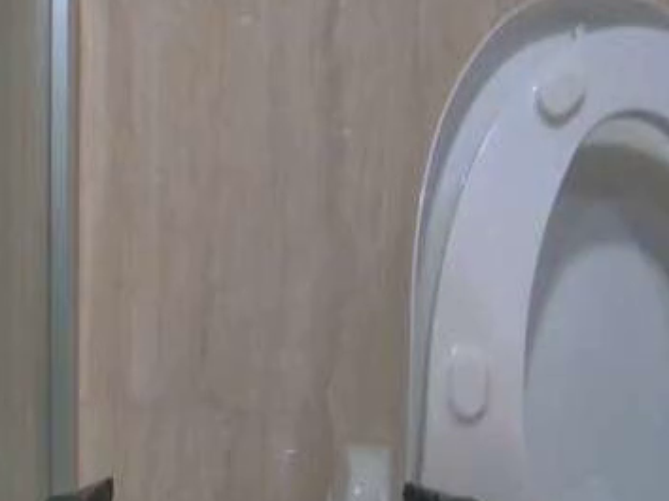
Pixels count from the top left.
Compared with pixel (469, 278), is pixel (250, 36) closer to the camera? Write 1 for yes and 0 for no.
Answer:
0
How far is pixel (469, 278) away from pixel (138, 388)?
Answer:
About 46.1 cm apart.
Taking depth into account, what's the distance between pixel (479, 19) and pixel (250, 36)?
Answer:
They're about 31.2 cm apart.
Distance between pixel (110, 286) and pixel (378, 399) please
Answer:
roughly 38.3 cm
Check: pixel (138, 388) nearer than 100 cm to camera? Write 1 for yes and 0 for no.
Answer:
1
Checking: how far is pixel (479, 19) from my camera right now?
Answer:
Estimated at 88.9 cm.
So how far away from us is pixel (91, 133) in this picture?
Answer:
It's 78.6 cm away.
